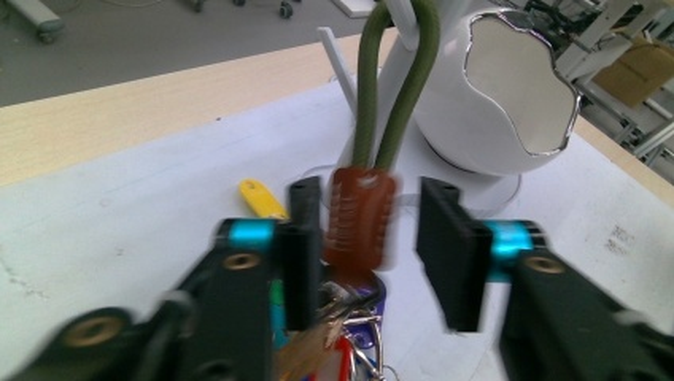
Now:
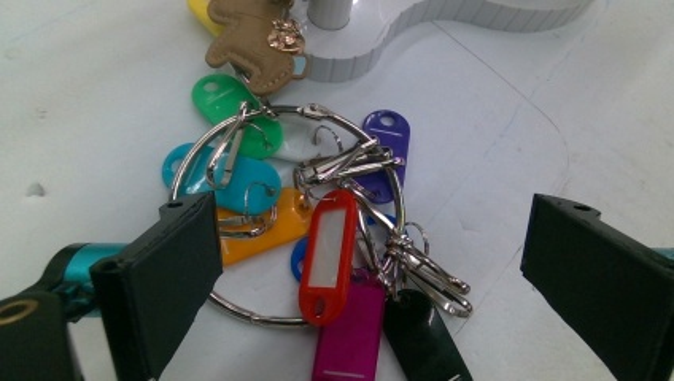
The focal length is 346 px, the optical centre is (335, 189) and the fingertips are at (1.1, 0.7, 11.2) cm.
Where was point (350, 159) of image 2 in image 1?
[348, 312]
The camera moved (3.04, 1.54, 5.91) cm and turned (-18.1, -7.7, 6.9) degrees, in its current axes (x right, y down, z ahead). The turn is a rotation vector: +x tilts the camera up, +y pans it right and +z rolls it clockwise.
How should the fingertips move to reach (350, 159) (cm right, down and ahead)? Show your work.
Same point in image 1: (348, 312)
Lens distortion: small
With the camera's turn undone = (348, 312) rotated by (18.1, 7.7, -6.9) degrees = (401, 194)
Disparity in x = 401 - 350 = 51 px
Pixels from centre = 401 - 335 = 66 px
Depth = (focal length · move right - pixels from centre · move ahead) / disparity = (346 · 3.04 - 66 · 5.91) / 51 = (1051.84 - 390.06) / 51 = 661.78 / 51 = 13.0 cm
Right of the camera = (x - centre x) · depth / focal length = (350 - 335) · 13.0 / 346 = 0.6 cm
Down from the camera = (y - centre y) · depth / focal length = (159 - 189) · 13.0 / 346 = -1.1 cm
Offset = (right, down, depth) - fingertips = (0.6, -1.1, 13.0) - (1.1, 0.7, 11.2) = (-0.5, -1.8, 1.8) cm
Is that point where the fingertips would close? no
